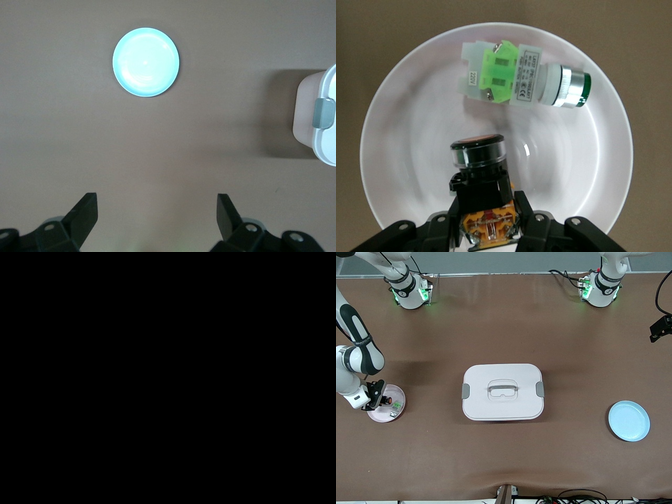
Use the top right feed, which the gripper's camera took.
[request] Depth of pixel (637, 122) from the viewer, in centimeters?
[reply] About 15.6 centimeters
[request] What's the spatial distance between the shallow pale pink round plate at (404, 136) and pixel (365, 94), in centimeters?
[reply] About 4.3 centimeters
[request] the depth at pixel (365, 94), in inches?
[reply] About 5.8 inches
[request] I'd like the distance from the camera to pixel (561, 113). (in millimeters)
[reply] About 150 millimeters
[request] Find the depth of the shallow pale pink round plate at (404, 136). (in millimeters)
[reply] About 149 millimeters
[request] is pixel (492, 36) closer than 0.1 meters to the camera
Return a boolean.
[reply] False
